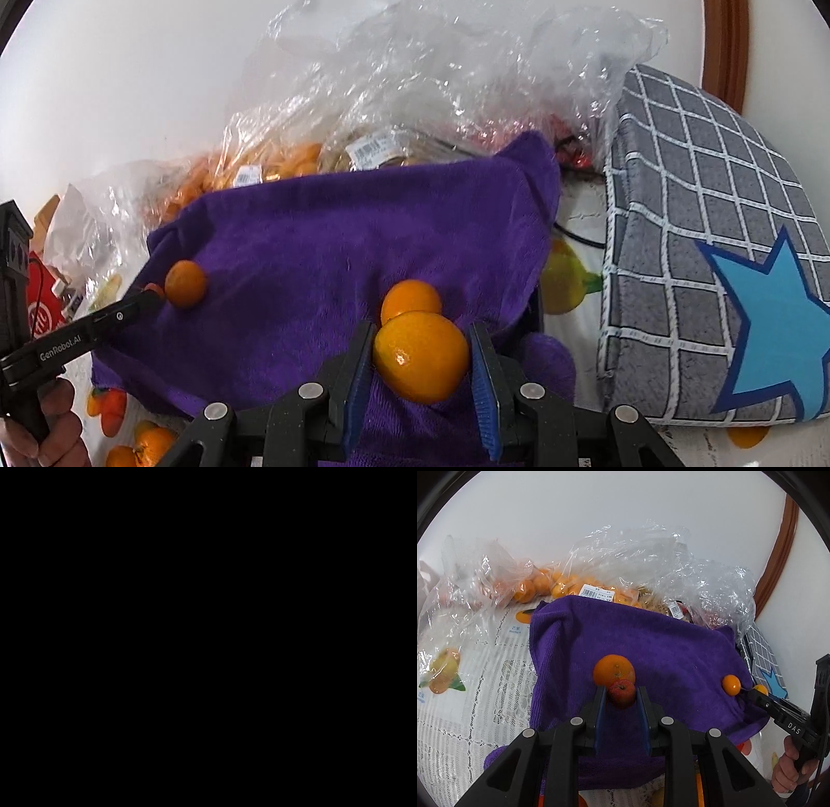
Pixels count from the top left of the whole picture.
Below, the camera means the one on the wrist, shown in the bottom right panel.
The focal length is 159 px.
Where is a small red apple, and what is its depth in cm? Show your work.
Position in the image: (621, 692)
Opposite edges: (619, 680), (625, 707)
Size in pixels = √((625 - 619)² + (707 - 680)²) = 28 px
Real size ≈ 2.1 cm
Distance = focal length · real size / size in pixels = 159 · 2.1 / 28 = 11.9 cm
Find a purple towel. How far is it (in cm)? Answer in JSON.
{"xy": [675, 651], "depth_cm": 24.6}
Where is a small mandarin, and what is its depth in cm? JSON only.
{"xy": [731, 685], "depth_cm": 20.2}
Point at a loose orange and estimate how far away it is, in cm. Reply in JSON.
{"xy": [614, 670], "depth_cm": 14.4}
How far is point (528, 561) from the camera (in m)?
0.218
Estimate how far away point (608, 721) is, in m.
0.137
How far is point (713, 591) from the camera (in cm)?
30.8
